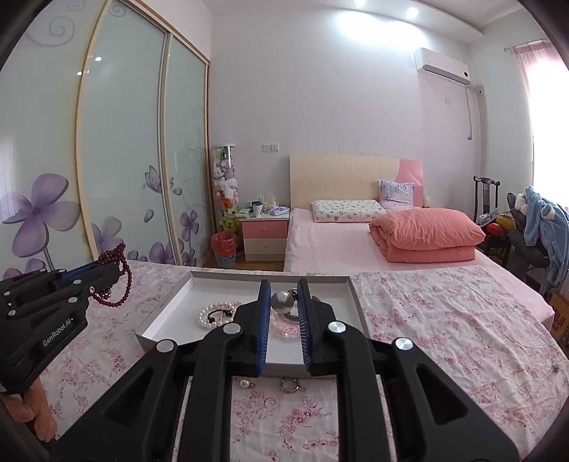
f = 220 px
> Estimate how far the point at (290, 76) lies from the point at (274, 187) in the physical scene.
125 cm.
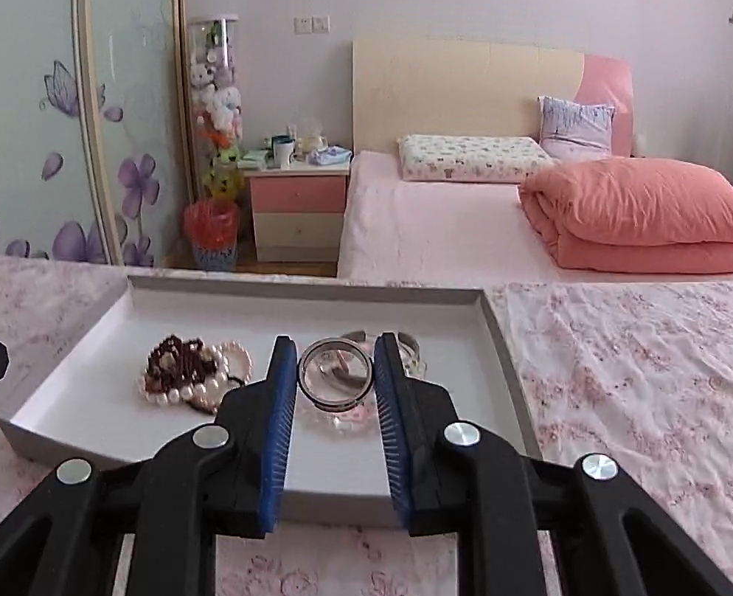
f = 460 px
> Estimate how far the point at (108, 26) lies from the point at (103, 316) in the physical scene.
156 cm.
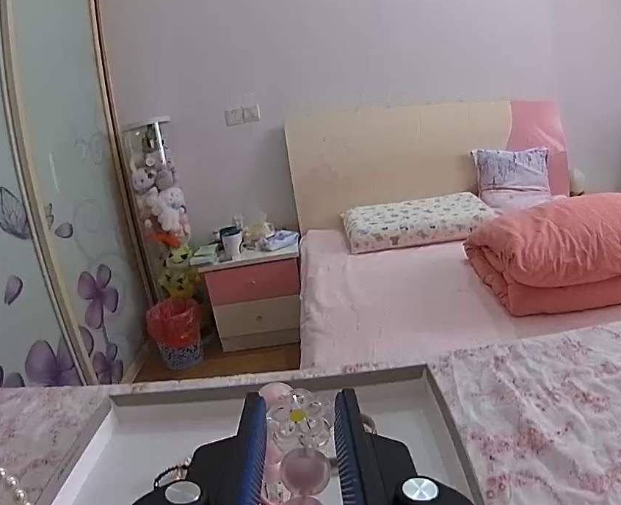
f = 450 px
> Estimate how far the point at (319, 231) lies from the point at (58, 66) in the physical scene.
147 cm.
